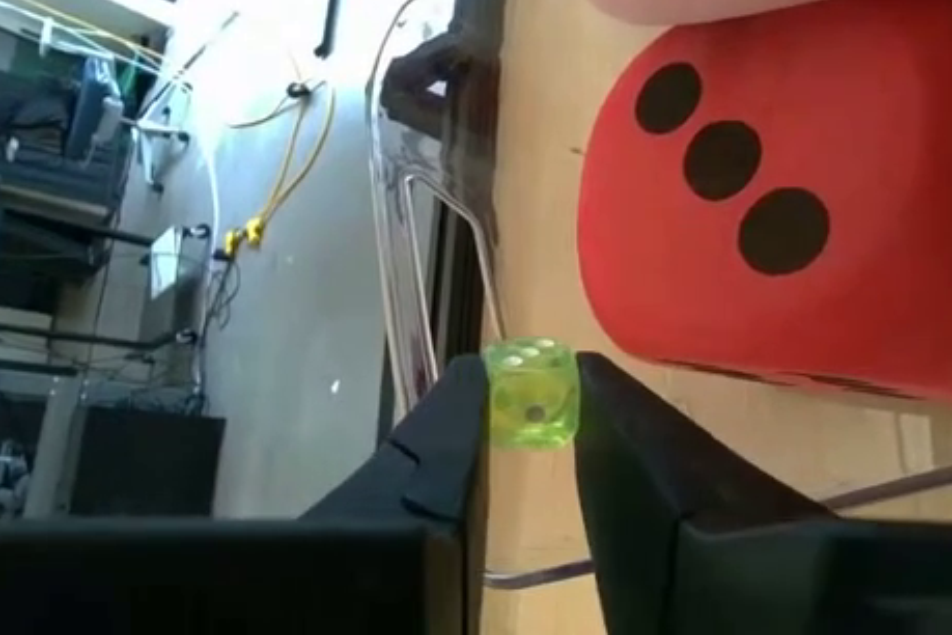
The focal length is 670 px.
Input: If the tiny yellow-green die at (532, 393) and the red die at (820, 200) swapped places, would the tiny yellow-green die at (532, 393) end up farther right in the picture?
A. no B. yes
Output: B
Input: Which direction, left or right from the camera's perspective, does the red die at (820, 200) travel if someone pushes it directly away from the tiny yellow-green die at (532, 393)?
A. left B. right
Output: B
